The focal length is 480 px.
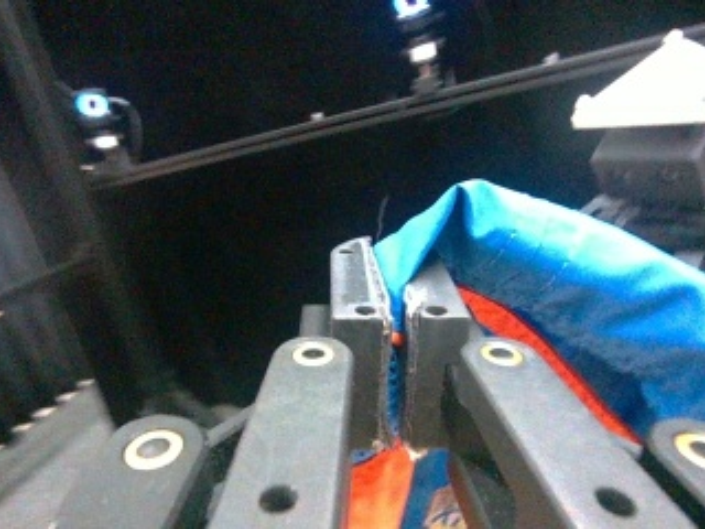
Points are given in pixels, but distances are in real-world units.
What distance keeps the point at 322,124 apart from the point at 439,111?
0.782ft

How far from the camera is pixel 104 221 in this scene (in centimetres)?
126.2

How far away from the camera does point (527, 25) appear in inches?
35.32

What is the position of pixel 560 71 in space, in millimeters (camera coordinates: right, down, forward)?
(350, -325, 816)

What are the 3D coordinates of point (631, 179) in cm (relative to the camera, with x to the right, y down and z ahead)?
(13.6, -4.1, 23.7)

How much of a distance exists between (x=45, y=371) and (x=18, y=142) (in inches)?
56.12

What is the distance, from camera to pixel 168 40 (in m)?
1.15

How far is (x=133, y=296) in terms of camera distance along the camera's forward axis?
1.35 meters

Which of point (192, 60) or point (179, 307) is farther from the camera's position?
point (179, 307)

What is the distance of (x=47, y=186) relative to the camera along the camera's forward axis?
1.23m

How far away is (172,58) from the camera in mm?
1156

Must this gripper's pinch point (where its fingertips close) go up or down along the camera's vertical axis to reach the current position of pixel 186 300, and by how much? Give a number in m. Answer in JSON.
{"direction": "down", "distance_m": 0.099}

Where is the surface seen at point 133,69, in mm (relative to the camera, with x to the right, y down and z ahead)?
(-557, -495, 1190)

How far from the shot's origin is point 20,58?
1081mm

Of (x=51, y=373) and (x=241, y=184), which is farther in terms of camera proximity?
(x=51, y=373)

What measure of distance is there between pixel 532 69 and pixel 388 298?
872 millimetres

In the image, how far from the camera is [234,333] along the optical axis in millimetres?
1365

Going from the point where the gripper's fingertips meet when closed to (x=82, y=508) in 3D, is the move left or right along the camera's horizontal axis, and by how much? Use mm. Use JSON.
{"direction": "left", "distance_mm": 33}

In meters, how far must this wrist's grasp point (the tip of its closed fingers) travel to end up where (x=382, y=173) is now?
0.99

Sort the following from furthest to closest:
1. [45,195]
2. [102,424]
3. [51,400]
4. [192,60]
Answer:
[51,400]
[102,424]
[45,195]
[192,60]

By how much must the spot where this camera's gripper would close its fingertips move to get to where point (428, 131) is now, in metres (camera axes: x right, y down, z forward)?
(0.152, -0.286, 0.892)

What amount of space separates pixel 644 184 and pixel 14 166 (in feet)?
4.77

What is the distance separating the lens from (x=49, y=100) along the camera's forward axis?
1125 millimetres

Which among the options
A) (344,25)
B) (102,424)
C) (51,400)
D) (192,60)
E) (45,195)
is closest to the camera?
(344,25)

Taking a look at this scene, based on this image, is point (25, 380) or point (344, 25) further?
point (25, 380)

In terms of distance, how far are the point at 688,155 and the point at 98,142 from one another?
1.27m

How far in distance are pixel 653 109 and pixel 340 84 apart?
903 mm
